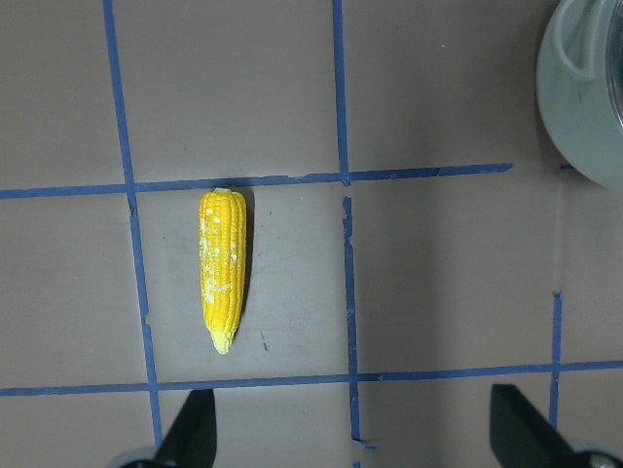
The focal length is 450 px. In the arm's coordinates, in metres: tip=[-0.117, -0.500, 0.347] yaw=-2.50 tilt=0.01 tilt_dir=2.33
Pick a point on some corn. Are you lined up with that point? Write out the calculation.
Corn: at (221, 207)
Spot straight below the gripper: (327, 248)
Gap right in the picture ≈ -0.107 m
Gap up in the picture ≈ 0.052 m
Picture right, in the arm's axes = (cos(yaw), sin(yaw)) = (cos(-2.50), sin(-2.50)) = (-0.801, -0.598)
Picture up, in the arm's axes = (-sin(yaw), cos(yaw)) = (0.598, -0.801)
Move = gap right × picture right + gap up × picture up = -0.107 × (-0.801, -0.598) + 0.052 × (0.598, -0.801) = (0.117, 0.022) m
Goal = tip + move = (-0.117, -0.500) + (0.117, 0.022) = (0.000, -0.478) m
Distance to move = √(0.117² + 0.022²) = 0.119 m
Lined up (within 0.02 m)? 0.119 ≥ 0.02, so no
